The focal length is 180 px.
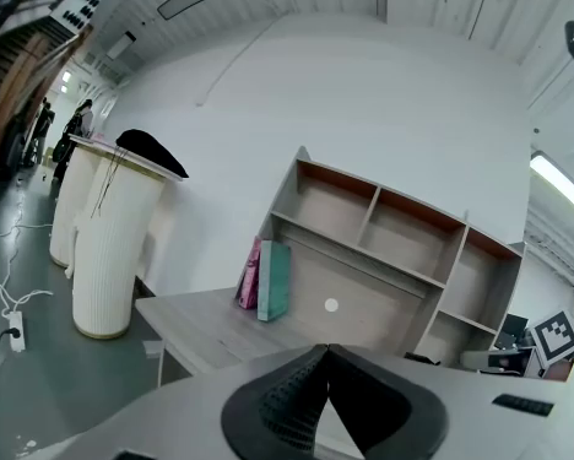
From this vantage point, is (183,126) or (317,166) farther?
(183,126)

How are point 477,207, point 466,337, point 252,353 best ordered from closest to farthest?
point 252,353 < point 466,337 < point 477,207

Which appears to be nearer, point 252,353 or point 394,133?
point 252,353

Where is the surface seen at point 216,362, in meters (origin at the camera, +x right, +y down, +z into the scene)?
(-0.149, 0.251, 0.307)

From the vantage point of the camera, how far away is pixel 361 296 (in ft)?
1.97

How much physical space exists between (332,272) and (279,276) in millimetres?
200

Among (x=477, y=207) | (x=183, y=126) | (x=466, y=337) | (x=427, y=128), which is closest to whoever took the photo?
(x=466, y=337)

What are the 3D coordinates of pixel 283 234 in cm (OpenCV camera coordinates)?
(-1.3, 1.9, 75.0)

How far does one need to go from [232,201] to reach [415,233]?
2.626ft

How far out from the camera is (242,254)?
816 mm

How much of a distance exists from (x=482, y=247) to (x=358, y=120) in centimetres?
73.8

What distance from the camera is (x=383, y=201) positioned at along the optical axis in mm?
619

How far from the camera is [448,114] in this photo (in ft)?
1.99

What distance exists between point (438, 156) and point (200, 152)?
1.22m

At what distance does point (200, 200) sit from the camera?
0.98 metres

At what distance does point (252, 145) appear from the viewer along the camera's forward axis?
92.7 centimetres

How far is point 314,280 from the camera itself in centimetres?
67.6

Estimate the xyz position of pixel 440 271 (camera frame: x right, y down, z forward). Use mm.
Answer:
(499, 126, 465)

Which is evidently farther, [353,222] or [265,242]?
[353,222]

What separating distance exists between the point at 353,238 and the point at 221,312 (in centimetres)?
51.3

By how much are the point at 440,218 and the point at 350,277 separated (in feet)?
1.25

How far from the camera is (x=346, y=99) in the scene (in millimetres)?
799

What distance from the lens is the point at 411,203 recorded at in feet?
1.68
